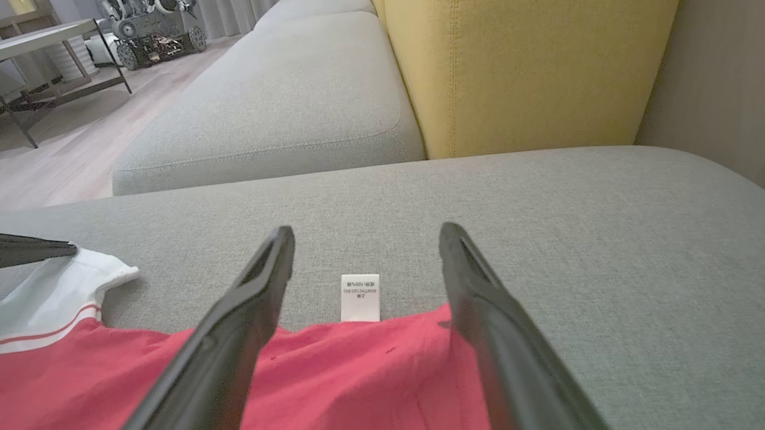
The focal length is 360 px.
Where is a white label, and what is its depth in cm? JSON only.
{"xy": [360, 296], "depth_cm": 24.1}
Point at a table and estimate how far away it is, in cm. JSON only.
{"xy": [4, 46], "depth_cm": 162.4}
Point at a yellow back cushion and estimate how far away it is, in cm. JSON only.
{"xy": [522, 25], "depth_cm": 43.0}
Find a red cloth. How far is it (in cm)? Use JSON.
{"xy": [332, 382], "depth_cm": 20.1}
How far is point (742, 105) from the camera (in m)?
0.39
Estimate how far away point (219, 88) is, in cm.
77.5
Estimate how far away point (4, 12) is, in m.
2.46
